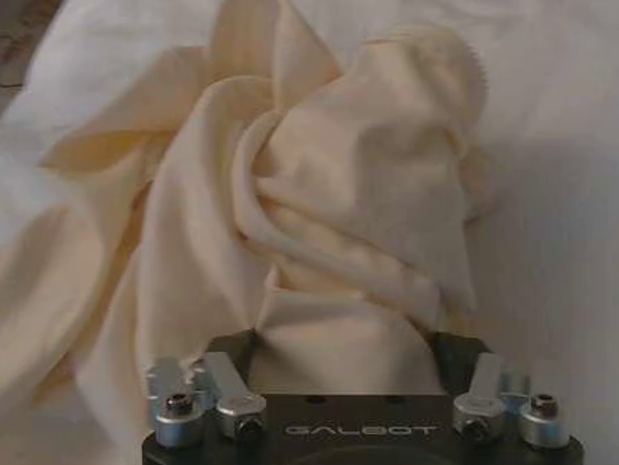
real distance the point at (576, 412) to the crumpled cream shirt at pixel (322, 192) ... 14 cm
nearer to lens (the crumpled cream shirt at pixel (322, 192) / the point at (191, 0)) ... the crumpled cream shirt at pixel (322, 192)
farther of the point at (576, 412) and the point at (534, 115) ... the point at (534, 115)
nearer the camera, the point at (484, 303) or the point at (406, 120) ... the point at (406, 120)
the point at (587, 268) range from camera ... 26 cm
